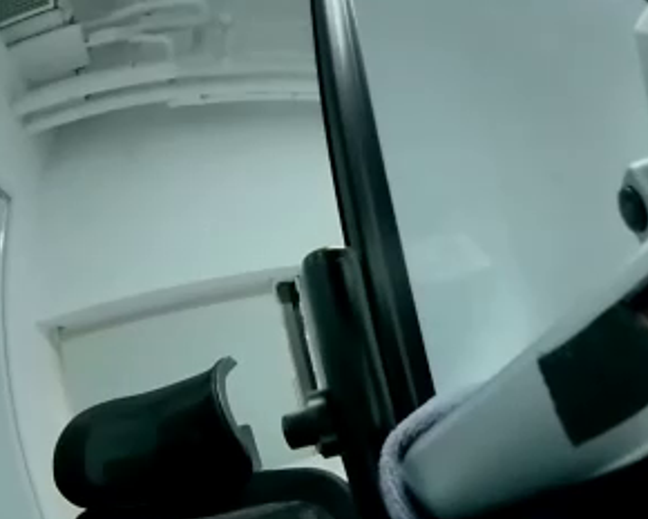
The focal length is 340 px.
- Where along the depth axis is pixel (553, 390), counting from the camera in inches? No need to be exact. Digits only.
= 2
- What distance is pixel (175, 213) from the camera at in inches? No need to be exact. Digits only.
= 78
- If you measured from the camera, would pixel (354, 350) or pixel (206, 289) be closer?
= pixel (354, 350)
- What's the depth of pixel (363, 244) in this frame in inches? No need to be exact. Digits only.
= 5
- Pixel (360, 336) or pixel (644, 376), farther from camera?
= pixel (360, 336)
